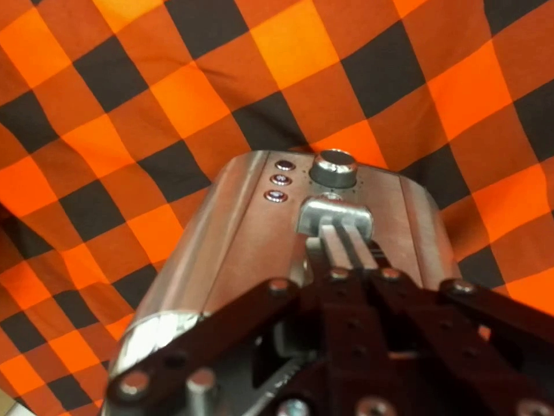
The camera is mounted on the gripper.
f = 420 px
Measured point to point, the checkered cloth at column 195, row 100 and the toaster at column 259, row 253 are 15 cm apart.
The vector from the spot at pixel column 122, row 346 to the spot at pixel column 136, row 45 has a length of 21 cm.
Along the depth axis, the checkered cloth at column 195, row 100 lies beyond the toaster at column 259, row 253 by 10 cm.
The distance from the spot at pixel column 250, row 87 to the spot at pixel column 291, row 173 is 7 cm.
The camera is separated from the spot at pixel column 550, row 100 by 26 cm.
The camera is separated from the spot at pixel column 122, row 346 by 17 cm.
